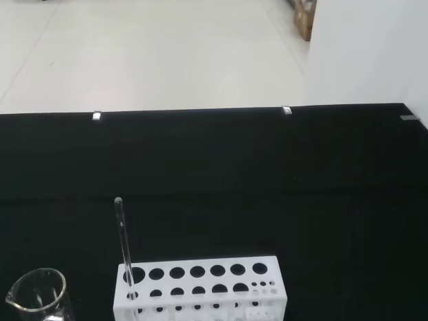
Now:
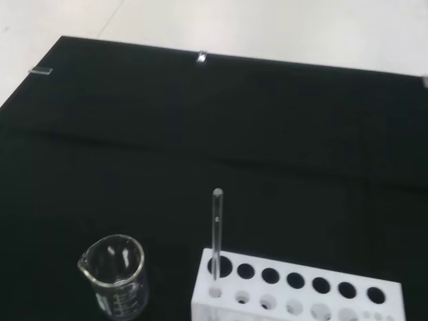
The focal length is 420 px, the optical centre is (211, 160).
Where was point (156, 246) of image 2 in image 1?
[77, 280]
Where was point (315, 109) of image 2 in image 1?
[201, 144]
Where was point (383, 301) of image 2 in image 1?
[265, 271]
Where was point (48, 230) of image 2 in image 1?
out of view
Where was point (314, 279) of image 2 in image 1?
[212, 267]
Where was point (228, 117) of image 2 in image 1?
[128, 162]
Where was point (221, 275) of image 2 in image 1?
[135, 282]
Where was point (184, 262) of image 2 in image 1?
[105, 287]
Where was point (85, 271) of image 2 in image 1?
[14, 303]
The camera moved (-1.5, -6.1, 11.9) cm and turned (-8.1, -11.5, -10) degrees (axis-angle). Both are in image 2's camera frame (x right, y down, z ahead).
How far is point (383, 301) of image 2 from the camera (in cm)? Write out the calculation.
In image 1: (265, 271)
Lens distortion: small
Corrected for the turn = (265, 271) rotated by (8.1, 11.5, 10) degrees = (335, 228)
Disparity in y = 228 − 301 = -73 px
Pixels from centre = 228 − 160 = 68 px
Depth = (focal length × move down − pixels from centre × move ahead) ÷ disparity = (420 × (-6.1) − 68 × 11.9) ÷ (-73) = (-2562 − 809.2) ÷ (-73) = -3371.2 ÷ (-73) = 46.2 cm
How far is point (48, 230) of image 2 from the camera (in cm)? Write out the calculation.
In image 1: out of view, so can't triangulate
Depth by eye ≈ 62.7 cm
